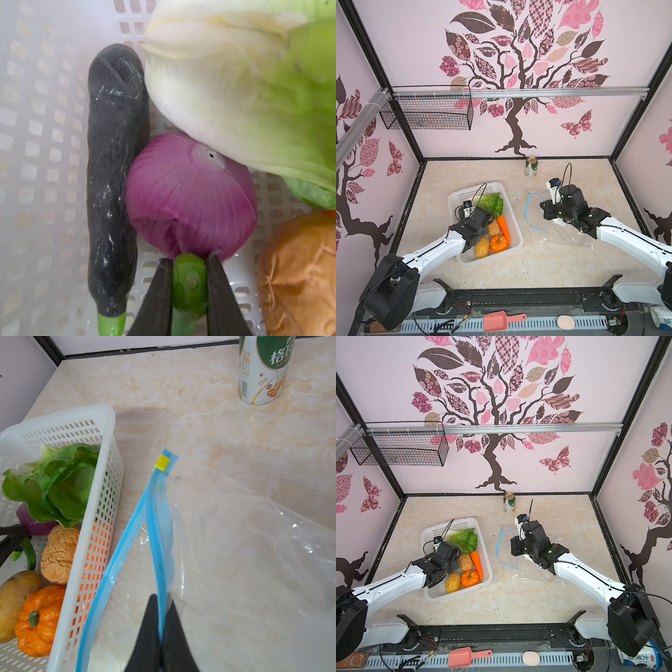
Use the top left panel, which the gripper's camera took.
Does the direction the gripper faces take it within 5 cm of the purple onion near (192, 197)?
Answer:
Yes
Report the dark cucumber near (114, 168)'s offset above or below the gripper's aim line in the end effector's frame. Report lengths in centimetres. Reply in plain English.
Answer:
The gripper-frame vertical offset from the gripper line to the dark cucumber near (114, 168) comes out to 3 cm up.
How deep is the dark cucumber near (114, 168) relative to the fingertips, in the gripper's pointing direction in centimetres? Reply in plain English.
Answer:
Ignoring sideways offset, the dark cucumber near (114, 168) is ahead of the fingertips along the gripper's pointing direction by 4 cm.
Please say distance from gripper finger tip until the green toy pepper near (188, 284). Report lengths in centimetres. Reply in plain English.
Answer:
The green toy pepper near (188, 284) lies roughly 2 cm from the fingertips.
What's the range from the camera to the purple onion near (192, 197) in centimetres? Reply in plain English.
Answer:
In camera coordinates, the purple onion near (192, 197) has a depth of 10 cm.
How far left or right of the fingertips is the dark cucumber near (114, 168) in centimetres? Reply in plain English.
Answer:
Laterally, the dark cucumber near (114, 168) lies away from the gripper tips by 4 cm to the left.
